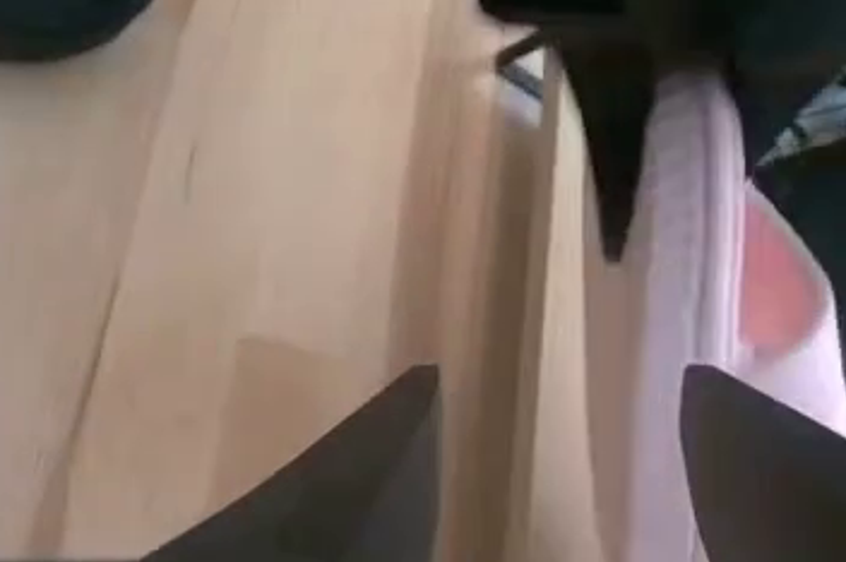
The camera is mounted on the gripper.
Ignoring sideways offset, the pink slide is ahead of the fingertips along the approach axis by 3.5 centimeters.
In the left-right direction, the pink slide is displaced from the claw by 2.8 centimeters right.
